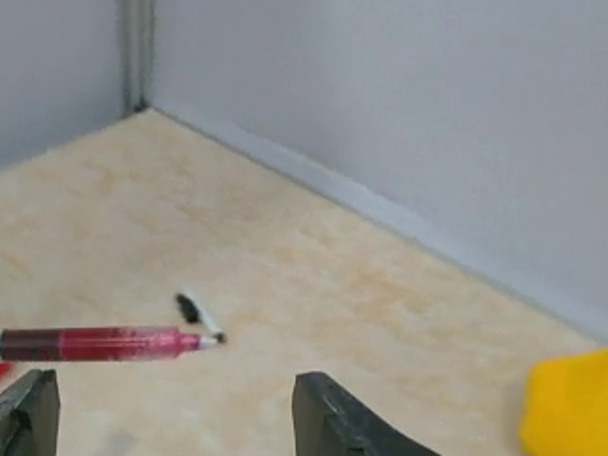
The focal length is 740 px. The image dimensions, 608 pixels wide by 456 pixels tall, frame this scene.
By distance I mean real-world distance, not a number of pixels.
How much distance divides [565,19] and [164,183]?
0.437m

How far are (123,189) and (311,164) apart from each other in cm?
22.7

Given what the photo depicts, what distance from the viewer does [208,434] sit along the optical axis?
22.09 inches

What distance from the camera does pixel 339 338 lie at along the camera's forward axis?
0.676m

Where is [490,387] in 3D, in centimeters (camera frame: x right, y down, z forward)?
(15.9, 13.8, 65.5)

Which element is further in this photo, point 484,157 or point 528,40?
point 484,157

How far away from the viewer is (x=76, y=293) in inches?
26.50

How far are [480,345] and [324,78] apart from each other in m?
0.343

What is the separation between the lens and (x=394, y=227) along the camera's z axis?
83.3 cm

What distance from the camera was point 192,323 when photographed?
660 mm

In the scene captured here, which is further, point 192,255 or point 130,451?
point 192,255

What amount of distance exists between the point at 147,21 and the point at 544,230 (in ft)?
1.859

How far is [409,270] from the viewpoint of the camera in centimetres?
77.7

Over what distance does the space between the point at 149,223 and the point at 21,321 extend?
0.643 feet

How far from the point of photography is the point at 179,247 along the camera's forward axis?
0.755m

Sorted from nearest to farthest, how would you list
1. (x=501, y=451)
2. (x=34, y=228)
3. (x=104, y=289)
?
(x=501, y=451)
(x=104, y=289)
(x=34, y=228)

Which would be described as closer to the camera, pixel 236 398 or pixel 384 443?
pixel 384 443

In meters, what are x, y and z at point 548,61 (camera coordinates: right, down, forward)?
(0.210, -0.143, 0.691)

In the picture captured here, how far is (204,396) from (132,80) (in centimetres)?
56.6

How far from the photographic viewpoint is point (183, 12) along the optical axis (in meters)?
0.954

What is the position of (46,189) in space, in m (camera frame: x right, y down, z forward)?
(-0.291, -0.045, 0.811)

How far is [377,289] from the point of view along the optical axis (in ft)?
2.446

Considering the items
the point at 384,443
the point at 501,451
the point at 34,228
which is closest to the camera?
the point at 384,443
